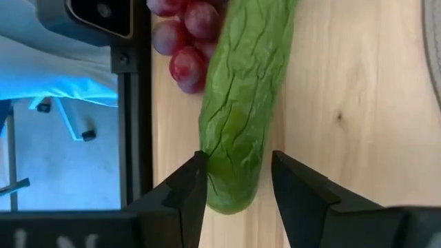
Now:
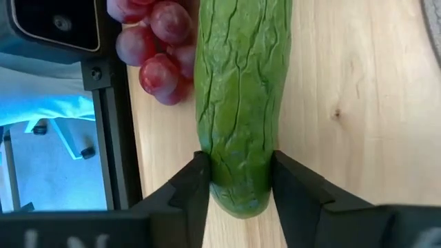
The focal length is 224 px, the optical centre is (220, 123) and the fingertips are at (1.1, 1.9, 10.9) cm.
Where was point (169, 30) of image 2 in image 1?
[200, 27]
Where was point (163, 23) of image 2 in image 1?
[196, 21]
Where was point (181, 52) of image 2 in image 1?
[206, 48]
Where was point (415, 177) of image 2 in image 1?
[405, 178]
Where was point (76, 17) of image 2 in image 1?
[114, 6]
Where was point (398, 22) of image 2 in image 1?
[401, 44]
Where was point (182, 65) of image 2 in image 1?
[205, 60]
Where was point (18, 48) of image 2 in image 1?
[66, 28]
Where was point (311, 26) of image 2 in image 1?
[325, 37]
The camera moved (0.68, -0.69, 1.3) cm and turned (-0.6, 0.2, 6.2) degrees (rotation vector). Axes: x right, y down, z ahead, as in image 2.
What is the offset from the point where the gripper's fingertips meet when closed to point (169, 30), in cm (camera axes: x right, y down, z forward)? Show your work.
Match in image 1: (200, 27)
Lens distortion: small
Corrected for the turn = (200, 27) rotated by (0.6, -0.2, -6.2) degrees = (189, 27)
Shift in x = 189 - 169 = 20 px
Pixels from centre = 189 - 220 = -31 px
Depth = (focal length · move right - pixels from centre · move ahead) / shift = (224 · 0.68 - (-31) · 1.3) / 20 = (152.32 - (-40.3)) / 20 = 192.62 / 20 = 9.6 cm
Right of the camera = (x - centre x) · depth / focal length = (169 - 220) · 9.6 / 224 = -2.2 cm
Down from the camera = (y - centre y) · depth / focal length = (30 - 123) · 9.6 / 224 = -4.0 cm
Offset = (right, down, depth) - fingertips = (-2.2, -4.0, 9.6) - (1.1, 1.9, 10.9) = (-3.3, -5.9, -1.3) cm
Between the fingers? no
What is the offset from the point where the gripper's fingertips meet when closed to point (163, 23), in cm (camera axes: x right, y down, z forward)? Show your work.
Match in image 1: (196, 21)
Lens distortion: small
Corrected for the turn = (196, 21) rotated by (0.6, -0.2, -6.2) degrees = (184, 21)
Shift in x = 184 - 163 = 21 px
Pixels from centre = 184 - 220 = -36 px
Depth = (focal length · move right - pixels from centre · move ahead) / shift = (224 · 0.68 - (-36) · 1.3) / 21 = (152.32 - (-46.8)) / 21 = 199.12 / 21 = 9.5 cm
Right of the camera = (x - centre x) · depth / focal length = (163 - 220) · 9.5 / 224 = -2.4 cm
Down from the camera = (y - centre y) · depth / focal length = (23 - 123) · 9.5 / 224 = -4.2 cm
Offset = (right, down, depth) - fingertips = (-2.4, -4.2, 9.5) - (1.1, 1.9, 10.9) = (-3.5, -6.1, -1.4) cm
Between the fingers? no
